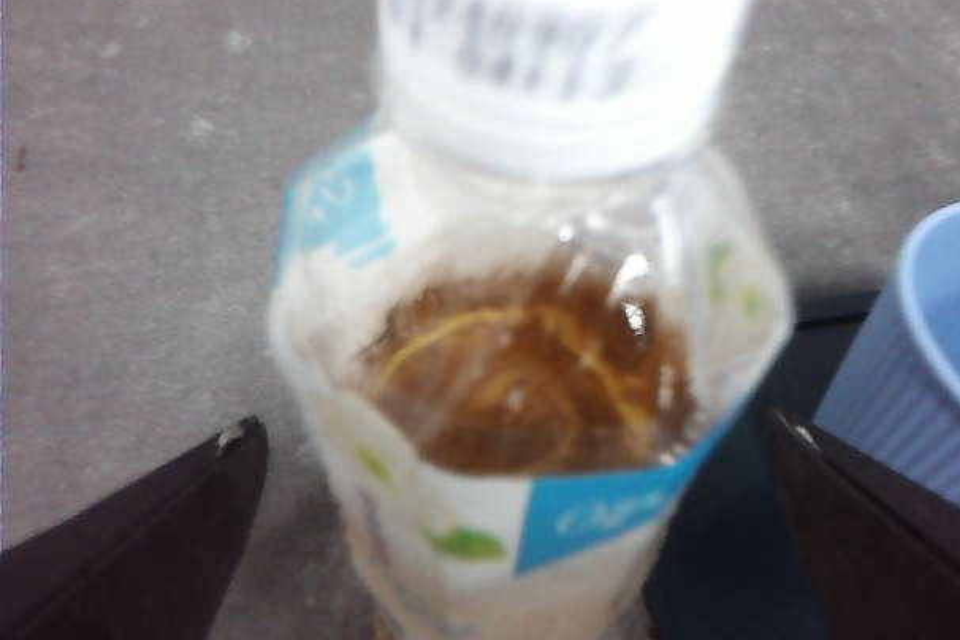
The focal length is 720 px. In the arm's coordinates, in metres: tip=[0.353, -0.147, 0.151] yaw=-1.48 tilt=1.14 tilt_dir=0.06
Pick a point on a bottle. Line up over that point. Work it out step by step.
Bottle: pixel (531, 357)
Spot straight below the gripper: (522, 452)
Gap right in the picture: about 0.002 m
Gap up in the picture: about 0.022 m
Picture right, in the arm's axes = (cos(yaw), sin(yaw)) = (cos(-1.48), sin(-1.48)) = (0.091, -0.996)
Picture up, in the arm's axes = (-sin(yaw), cos(yaw)) = (0.996, 0.091)
Move = gap right * picture right + gap up * picture up = 0.002 * (0.091, -0.996) + 0.022 * (0.996, 0.091) = (0.022, 0.000) m
Goal = tip + move = (0.353, -0.147) + (0.022, 0.000) = (0.375, -0.147) m
Length of the move = sqrt(0.022^2 + 0.000^2) = 0.022 m
Lined up before moving (within 0.02 m)? 0.022 >= 0.02, so no
